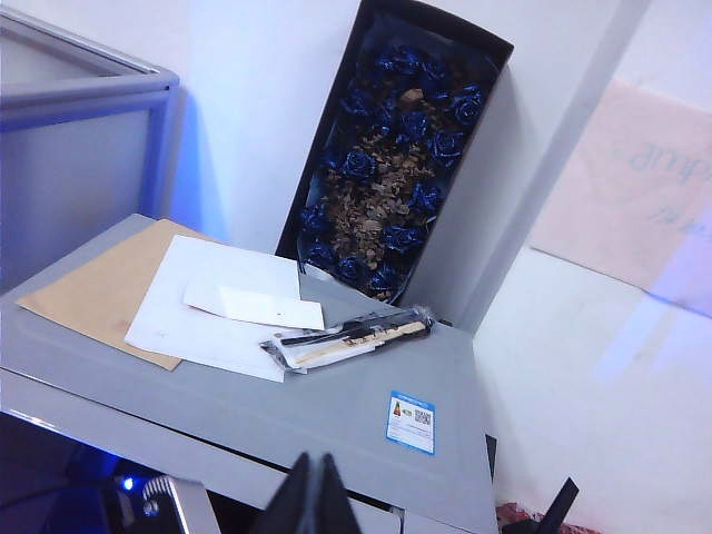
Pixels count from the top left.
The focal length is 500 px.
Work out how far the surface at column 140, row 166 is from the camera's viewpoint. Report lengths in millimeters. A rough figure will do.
around 864 mm
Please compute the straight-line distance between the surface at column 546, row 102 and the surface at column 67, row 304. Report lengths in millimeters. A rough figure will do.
around 683 mm
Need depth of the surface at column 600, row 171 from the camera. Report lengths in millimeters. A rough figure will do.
around 596 mm
